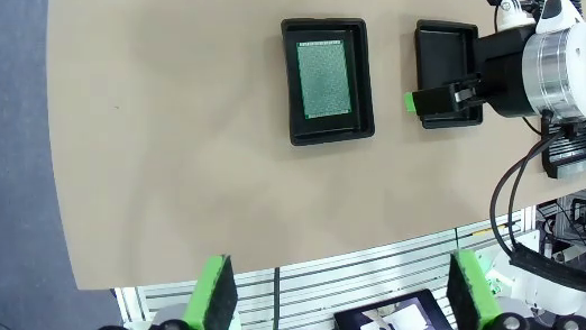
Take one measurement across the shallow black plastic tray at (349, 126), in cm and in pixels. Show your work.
True size ~ 12.7 cm
Edges: (289, 83), (370, 77)
Apparent size = sqrt((370 - 289)**2 + (83 - 77)**2) = 81 px
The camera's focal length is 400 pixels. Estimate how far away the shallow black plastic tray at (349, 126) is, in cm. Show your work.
Distance = focal length * true size / apparent size = 400 * 12.7 / 81 = 62.7 cm
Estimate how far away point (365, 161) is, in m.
0.67
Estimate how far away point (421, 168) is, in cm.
71.8
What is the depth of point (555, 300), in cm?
77.6
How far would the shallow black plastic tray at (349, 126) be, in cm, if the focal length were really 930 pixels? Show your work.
Distance = focal length * true size / apparent size = 930 * 12.7 / 81 = 145.8 cm
